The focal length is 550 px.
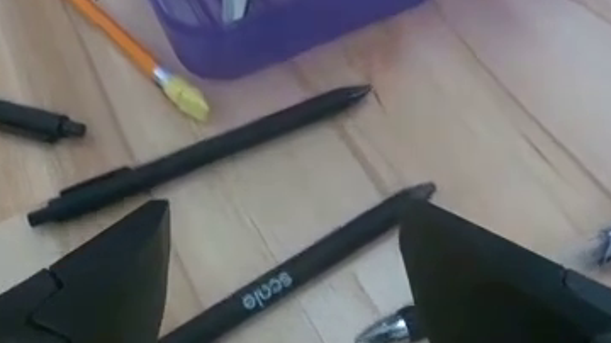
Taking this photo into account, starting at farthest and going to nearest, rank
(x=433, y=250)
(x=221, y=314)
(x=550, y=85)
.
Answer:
(x=550, y=85) → (x=221, y=314) → (x=433, y=250)

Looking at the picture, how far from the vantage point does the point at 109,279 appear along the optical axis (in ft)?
0.228

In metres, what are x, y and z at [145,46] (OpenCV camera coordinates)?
(-0.076, -0.059, 0.250)

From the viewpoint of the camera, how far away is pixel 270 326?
7.47 inches

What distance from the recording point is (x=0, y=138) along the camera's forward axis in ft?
0.737

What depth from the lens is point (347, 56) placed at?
24.6 cm

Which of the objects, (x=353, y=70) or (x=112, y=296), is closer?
(x=112, y=296)

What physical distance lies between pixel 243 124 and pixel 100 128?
0.206 ft

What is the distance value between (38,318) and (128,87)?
0.194 meters

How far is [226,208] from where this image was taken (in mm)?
211

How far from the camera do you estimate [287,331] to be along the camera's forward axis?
18.9cm

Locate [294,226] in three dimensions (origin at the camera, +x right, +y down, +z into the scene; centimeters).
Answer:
(-0.5, 2.0, 20.7)

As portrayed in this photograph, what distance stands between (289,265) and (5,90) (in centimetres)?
15.5

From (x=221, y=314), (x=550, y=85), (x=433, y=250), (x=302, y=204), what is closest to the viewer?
(x=433, y=250)

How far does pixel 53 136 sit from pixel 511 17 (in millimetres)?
209

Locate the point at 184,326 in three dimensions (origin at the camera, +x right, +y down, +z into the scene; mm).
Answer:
(-41, 51, 183)

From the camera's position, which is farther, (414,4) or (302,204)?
(414,4)

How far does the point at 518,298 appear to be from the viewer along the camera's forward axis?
75 millimetres

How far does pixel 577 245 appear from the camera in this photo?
206 mm

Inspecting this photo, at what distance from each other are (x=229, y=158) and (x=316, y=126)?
3.8cm

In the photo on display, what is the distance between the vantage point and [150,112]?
231 millimetres

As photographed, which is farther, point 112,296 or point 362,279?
point 362,279

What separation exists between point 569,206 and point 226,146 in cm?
12.7
